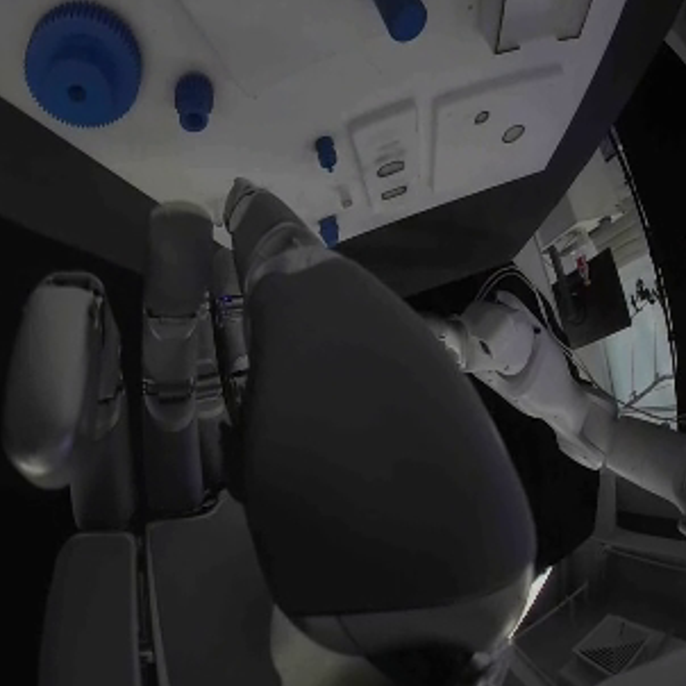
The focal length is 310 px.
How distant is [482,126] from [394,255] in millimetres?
247

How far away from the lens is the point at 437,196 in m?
0.32

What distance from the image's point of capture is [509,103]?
0.19 meters

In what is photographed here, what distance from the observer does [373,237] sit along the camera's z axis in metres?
0.38

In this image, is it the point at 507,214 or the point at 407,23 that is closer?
the point at 407,23

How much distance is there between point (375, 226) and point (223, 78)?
239mm

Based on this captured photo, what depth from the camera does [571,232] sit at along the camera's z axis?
1.26 m

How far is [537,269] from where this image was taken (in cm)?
136.9

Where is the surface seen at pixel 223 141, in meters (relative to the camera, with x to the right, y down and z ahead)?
(-0.079, -0.108, 0.175)

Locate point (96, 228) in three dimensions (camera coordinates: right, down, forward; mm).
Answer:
(-214, -77, 201)

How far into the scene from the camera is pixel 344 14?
11.0 centimetres

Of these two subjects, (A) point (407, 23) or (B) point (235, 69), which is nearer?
(A) point (407, 23)

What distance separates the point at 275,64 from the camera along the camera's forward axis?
0.415 feet

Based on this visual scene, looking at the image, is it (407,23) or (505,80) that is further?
(505,80)

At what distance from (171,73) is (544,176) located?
0.42m

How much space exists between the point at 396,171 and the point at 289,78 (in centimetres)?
12.7

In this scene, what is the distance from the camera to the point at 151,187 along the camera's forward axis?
0.609ft
